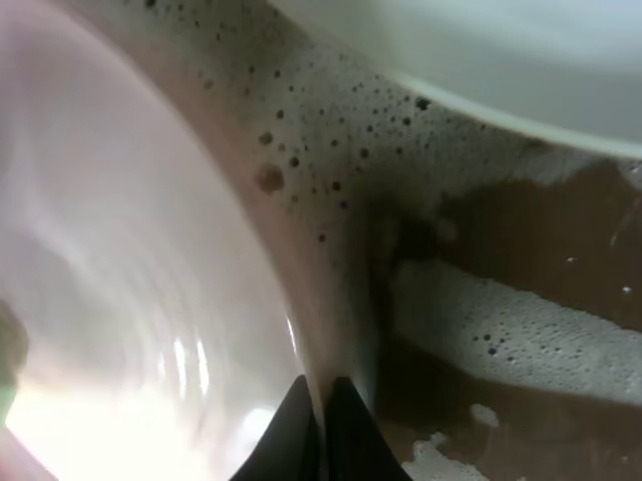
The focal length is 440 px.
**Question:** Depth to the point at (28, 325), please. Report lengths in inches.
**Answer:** The camera is 5.5in from the point at (28, 325).

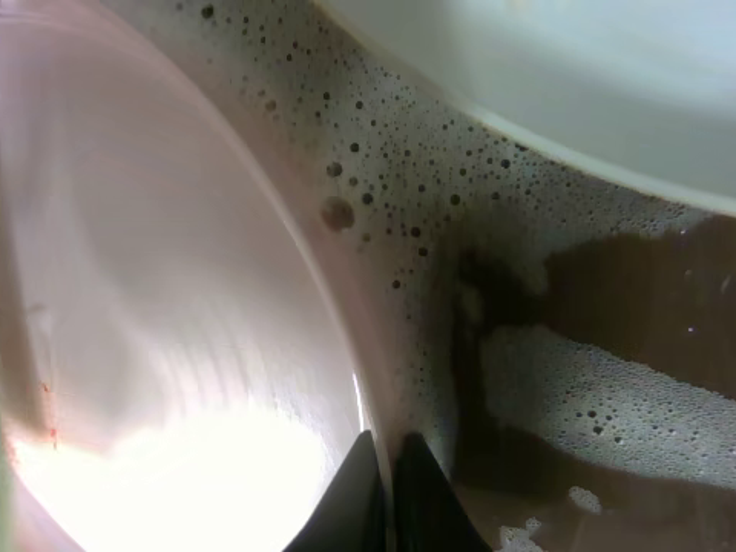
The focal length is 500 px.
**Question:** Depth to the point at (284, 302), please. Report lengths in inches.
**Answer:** The camera is 4.0in from the point at (284, 302).

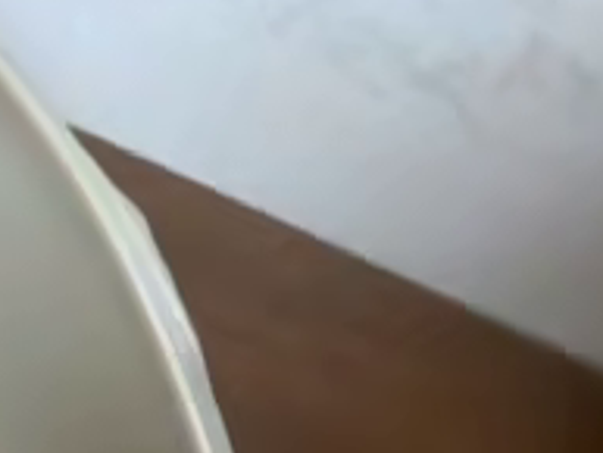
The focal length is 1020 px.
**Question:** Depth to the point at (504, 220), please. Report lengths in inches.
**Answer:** The camera is 27.8in from the point at (504, 220).

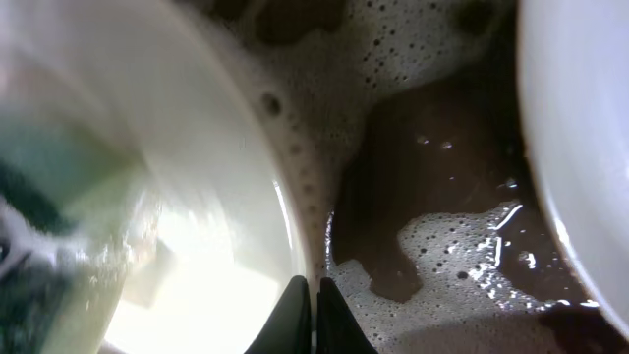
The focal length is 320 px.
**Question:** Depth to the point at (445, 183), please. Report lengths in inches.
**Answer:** The camera is 3.0in from the point at (445, 183).

